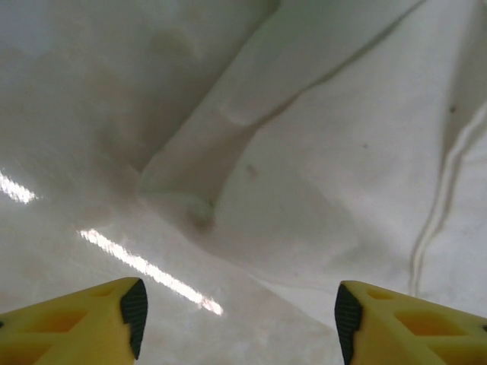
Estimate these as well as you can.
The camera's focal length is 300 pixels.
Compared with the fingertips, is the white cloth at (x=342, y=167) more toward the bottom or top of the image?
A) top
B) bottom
A
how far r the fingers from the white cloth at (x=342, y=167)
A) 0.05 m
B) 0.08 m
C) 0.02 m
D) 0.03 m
B
